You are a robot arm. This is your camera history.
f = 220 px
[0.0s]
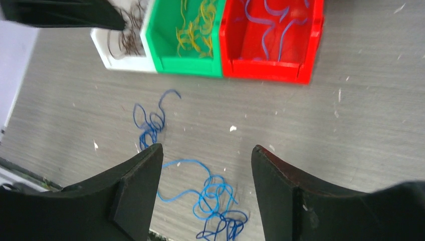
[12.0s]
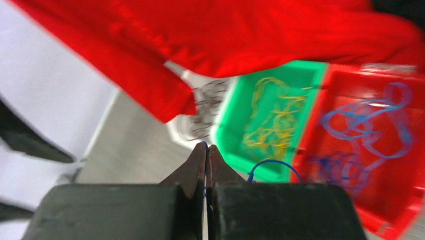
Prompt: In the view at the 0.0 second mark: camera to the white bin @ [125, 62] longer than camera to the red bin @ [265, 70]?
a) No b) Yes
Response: b)

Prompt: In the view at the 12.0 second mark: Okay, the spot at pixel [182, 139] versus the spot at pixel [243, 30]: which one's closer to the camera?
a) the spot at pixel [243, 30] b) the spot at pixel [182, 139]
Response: a)

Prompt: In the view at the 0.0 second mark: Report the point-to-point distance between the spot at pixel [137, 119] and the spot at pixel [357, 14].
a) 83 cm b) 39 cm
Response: b)

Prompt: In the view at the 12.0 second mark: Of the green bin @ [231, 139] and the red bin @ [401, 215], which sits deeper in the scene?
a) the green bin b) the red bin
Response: a)

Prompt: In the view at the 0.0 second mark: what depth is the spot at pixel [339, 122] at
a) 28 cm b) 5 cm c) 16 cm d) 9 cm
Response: a)

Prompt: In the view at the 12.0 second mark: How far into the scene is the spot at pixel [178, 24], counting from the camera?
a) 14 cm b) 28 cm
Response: b)

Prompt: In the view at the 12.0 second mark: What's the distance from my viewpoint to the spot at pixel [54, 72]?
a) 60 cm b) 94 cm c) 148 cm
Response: a)

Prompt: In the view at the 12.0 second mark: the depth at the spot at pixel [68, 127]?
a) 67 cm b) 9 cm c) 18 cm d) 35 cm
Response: a)

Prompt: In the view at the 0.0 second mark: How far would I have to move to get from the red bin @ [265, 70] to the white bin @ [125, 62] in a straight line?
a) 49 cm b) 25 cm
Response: b)

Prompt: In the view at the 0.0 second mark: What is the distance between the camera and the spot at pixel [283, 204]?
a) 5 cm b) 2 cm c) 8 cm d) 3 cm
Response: c)

